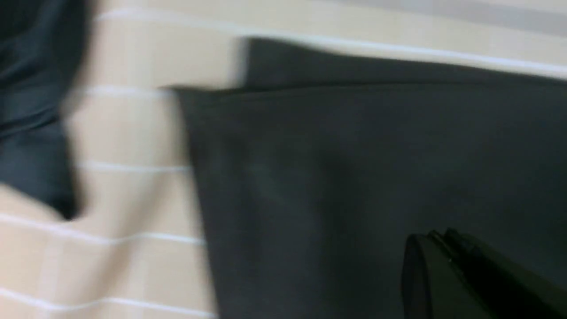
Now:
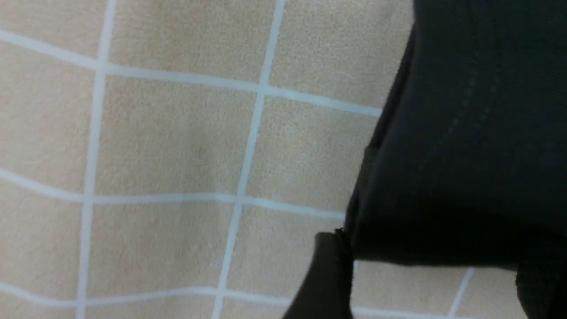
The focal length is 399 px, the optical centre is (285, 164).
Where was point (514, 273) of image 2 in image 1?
on the gripper
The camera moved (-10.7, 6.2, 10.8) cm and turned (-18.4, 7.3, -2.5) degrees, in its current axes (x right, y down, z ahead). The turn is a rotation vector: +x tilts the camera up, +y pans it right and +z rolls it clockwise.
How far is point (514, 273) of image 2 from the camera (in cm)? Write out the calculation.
In image 1: it moves with the camera, so can't triangulate
Estimated depth ≈ 11.2 cm
